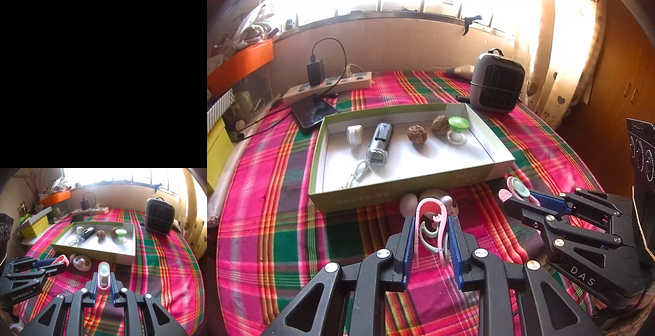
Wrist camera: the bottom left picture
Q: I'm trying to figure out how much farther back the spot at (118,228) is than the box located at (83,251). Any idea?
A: 8.1 centimeters
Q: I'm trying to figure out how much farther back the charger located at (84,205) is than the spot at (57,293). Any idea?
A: 29.9 centimeters
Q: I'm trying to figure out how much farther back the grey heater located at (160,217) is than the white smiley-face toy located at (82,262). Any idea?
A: 3.4 centimeters
